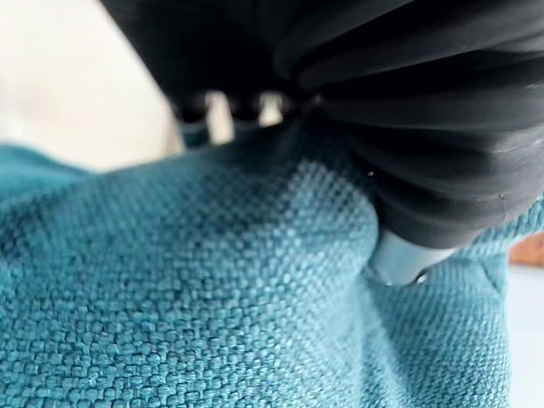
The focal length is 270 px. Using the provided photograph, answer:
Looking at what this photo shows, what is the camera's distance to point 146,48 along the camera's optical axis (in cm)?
8.0

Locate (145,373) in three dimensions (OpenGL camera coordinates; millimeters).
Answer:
(-32, -44, -69)

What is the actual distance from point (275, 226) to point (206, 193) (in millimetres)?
26

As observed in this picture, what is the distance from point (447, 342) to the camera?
92 mm

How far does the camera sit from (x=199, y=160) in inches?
3.92

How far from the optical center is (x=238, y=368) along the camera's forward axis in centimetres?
7.4

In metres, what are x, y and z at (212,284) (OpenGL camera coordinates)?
(-0.017, -0.023, -0.078)

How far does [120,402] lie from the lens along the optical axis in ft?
0.213

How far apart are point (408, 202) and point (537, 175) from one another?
0.027m

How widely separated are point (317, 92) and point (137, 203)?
0.068m

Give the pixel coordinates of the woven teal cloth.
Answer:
(169, 302)

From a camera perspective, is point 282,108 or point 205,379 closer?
point 205,379

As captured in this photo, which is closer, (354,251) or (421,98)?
(421,98)

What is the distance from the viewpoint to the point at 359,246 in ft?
0.272

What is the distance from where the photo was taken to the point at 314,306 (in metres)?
0.081

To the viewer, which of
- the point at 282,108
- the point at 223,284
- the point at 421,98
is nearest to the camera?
the point at 421,98

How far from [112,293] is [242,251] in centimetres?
4.1

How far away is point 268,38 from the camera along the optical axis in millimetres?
72
